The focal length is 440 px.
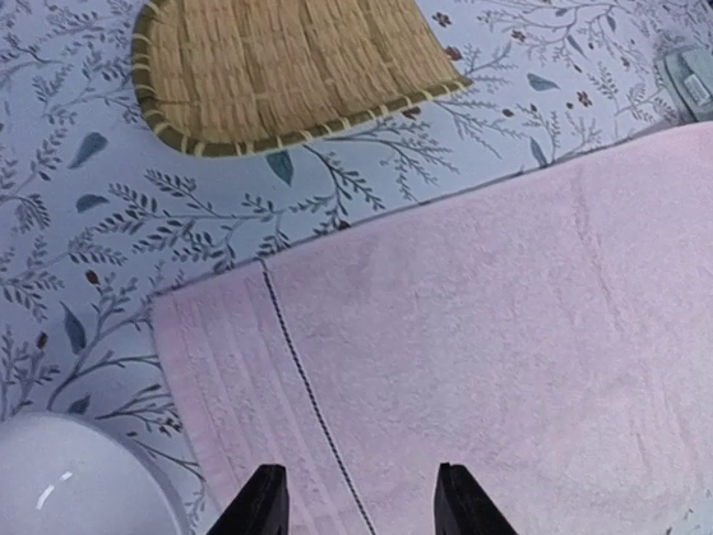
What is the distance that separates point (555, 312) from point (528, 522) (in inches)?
5.54

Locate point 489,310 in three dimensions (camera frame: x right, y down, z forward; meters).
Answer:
(0.082, 0.027, 0.261)

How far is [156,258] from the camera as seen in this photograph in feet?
0.77

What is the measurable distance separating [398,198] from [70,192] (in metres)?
0.21

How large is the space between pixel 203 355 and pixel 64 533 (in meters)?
0.14

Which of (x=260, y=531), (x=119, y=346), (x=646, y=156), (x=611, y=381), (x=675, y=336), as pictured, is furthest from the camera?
(x=646, y=156)

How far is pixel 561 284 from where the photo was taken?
0.904 feet

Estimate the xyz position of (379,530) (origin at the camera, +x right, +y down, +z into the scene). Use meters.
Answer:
(0.013, 0.150, 0.217)

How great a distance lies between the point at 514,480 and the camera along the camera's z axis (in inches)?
9.31

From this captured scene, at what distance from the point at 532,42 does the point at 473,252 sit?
0.22 meters

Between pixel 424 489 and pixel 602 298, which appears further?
pixel 602 298

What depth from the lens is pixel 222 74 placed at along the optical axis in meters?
0.26

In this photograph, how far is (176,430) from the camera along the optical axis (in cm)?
21.3

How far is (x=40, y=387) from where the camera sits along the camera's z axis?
202 mm

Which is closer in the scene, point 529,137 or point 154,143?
point 154,143

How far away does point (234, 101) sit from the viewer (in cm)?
25.7

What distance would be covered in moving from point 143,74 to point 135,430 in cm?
20.9

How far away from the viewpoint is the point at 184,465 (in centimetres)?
20.9

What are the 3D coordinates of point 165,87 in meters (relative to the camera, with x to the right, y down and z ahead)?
(-0.120, -0.112, 0.238)

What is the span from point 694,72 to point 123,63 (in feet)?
1.77

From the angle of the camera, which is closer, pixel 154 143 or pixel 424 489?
pixel 424 489

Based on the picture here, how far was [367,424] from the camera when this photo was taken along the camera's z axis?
232mm

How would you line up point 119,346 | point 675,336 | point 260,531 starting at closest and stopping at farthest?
point 260,531 → point 119,346 → point 675,336
